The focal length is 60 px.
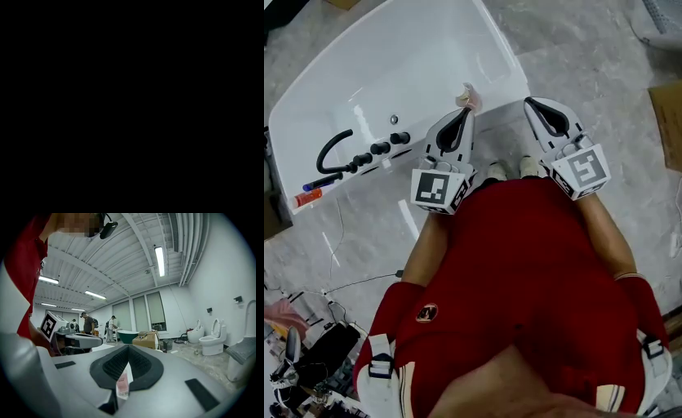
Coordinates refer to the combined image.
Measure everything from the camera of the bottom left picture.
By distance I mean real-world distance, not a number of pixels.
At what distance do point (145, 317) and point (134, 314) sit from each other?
717 millimetres

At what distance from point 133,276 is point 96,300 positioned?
2907 millimetres

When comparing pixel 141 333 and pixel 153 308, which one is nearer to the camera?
pixel 141 333

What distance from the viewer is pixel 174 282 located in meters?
2.446

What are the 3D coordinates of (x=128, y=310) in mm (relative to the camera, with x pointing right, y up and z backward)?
(33, 276, -3995)

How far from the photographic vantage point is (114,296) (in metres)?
4.041

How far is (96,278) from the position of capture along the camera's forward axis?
2180mm

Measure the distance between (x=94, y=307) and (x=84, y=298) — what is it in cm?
185.1

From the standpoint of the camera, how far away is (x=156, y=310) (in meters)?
3.204

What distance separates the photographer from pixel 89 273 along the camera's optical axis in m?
1.840

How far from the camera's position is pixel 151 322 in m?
3.296

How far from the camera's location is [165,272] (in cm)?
211.2

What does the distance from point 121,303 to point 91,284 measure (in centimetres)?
234.6

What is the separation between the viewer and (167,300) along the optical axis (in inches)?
111.47

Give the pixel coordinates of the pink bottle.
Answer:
(122, 383)

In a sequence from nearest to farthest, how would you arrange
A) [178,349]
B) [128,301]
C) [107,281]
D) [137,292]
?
[178,349] → [107,281] → [137,292] → [128,301]

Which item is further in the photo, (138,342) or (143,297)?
(143,297)

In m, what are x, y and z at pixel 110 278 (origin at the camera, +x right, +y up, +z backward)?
(-0.760, 1.609, -2.344)
